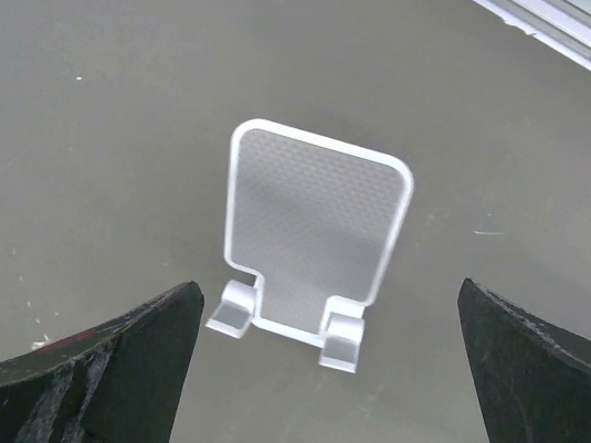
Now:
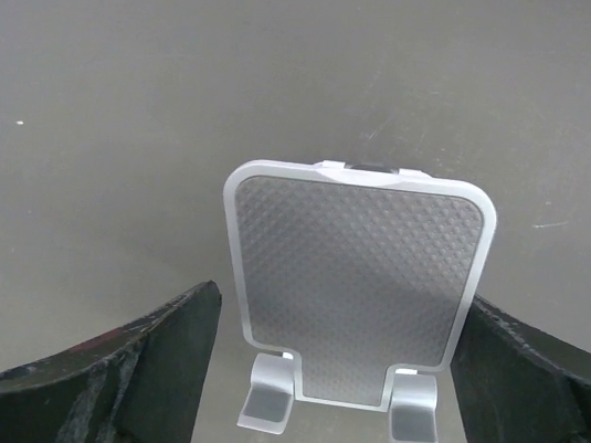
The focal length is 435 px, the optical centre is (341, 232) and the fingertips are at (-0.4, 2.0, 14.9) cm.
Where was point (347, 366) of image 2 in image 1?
[297, 292]
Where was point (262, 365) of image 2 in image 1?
[233, 288]
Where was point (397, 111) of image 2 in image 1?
[376, 120]
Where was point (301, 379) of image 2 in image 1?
[260, 300]
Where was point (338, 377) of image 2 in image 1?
[289, 301]
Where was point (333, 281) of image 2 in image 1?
[296, 219]
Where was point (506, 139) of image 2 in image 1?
[463, 157]
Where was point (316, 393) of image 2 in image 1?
[270, 314]
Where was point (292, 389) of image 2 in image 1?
[252, 310]
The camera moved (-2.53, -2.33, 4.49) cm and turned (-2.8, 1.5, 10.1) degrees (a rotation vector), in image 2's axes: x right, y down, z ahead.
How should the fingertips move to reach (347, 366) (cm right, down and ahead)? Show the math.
In image 1: (297, 292)
Lens distortion: small
Without the rotation = (297, 292) rotated by (2.8, -1.5, -10.1) degrees = (295, 278)
Disparity in y = 278 - 366 = -88 px
Pixels from centre = 278 - 232 = 46 px
Depth = (focal length × move down - pixels from centre × move ahead) / disparity = (435 × (-2.33) - 46 × 4.49) / (-88) = (-1013.55 - 206.54) / (-88) = -1220.09 / (-88) = 13.9 cm
Right of the camera = (x - centre x) × depth / focal length = (347 - 341) × 13.9 / 435 = 0.2 cm
Down from the camera = (y - centre y) × depth / focal length = (366 - 232) × 13.9 / 435 = 4.3 cm
Offset = (right, down, depth) - fingertips = (0.2, 4.3, 13.9) - (-0.4, 2.0, 14.9) = (0.6, 2.3, -1.0) cm
Between the fingers? yes
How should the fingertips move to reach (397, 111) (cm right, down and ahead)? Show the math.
In image 1: (376, 120)
Lens distortion: small
Without the rotation = (376, 120) rotated by (2.8, -1.5, -10.1) degrees = (343, 94)
Disparity in x = 343 - 397 = -54 px
Pixels from centre = 343 - 341 = 2 px
Depth = (focal length × move right - pixels from centre × move ahead) / disparity = (435 × (-2.53) - 2 × 4.49) / (-54) = (-1100.55 - 8.98) / (-54) = -1109.53 / (-54) = 20.5 cm
Right of the camera = (x - centre x) × depth / focal length = (397 - 341) × 20.5 / 435 = 2.6 cm
Down from the camera = (y - centre y) × depth / focal length = (111 - 232) × 20.5 / 435 = -5.7 cm
Offset = (right, down, depth) - fingertips = (2.6, -5.7, 20.5) - (-0.4, 2.0, 14.9) = (3.0, -7.7, 5.6) cm
Between the fingers? no
